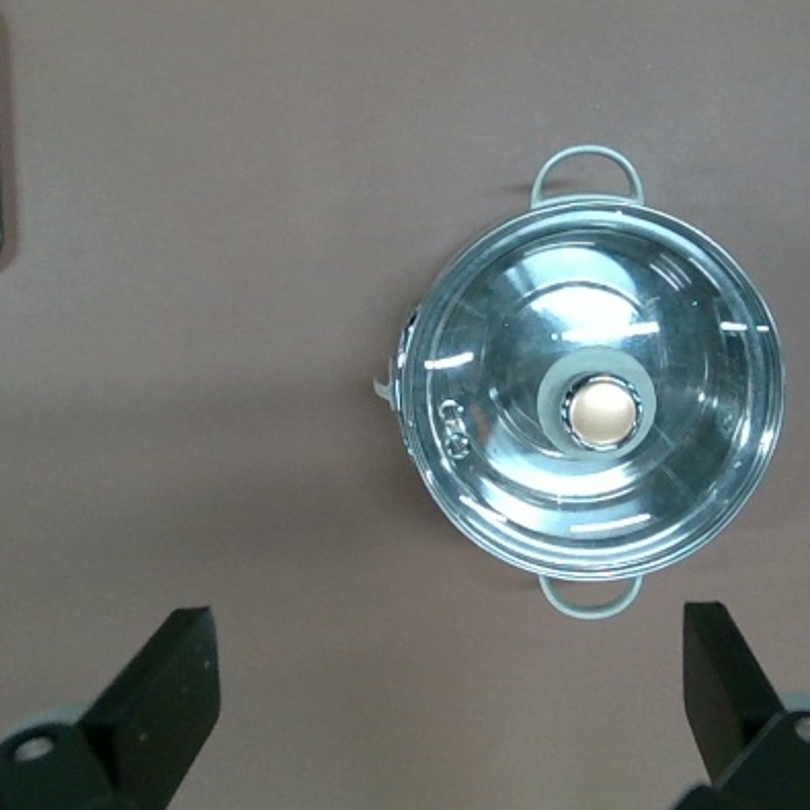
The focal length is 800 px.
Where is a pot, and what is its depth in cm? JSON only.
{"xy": [583, 388], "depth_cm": 45.5}
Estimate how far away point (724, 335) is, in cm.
53.2
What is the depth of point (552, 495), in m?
0.59
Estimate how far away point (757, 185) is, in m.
0.62
